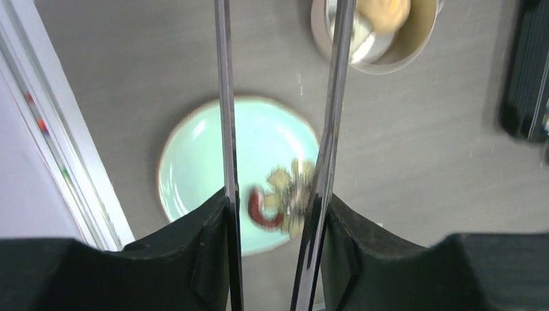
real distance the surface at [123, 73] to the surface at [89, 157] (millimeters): 107
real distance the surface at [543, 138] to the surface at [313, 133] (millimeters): 285
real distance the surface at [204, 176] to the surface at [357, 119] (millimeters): 202
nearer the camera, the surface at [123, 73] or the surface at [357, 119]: surface at [123, 73]
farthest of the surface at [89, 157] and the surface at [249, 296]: surface at [249, 296]
